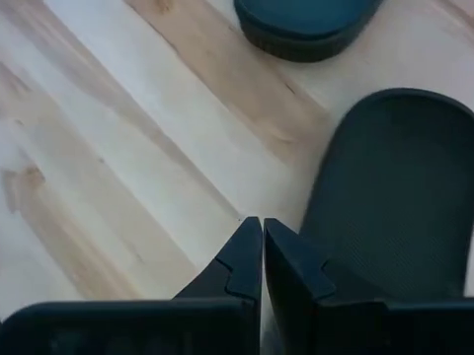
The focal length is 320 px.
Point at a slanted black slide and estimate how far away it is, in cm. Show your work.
Pixel: (302, 30)
Edges: (243, 31), (360, 31)
Span in pixels = 360 - 243 = 117 px
True span ≈ 7.3 cm
Depth = focal length × true span / span in pixels = 320 × 7.3 / 117 = 20.0 cm
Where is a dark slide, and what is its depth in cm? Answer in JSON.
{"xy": [396, 196], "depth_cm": 17.9}
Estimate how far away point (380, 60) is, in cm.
20.5
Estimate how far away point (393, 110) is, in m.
0.181
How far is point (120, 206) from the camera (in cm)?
22.6
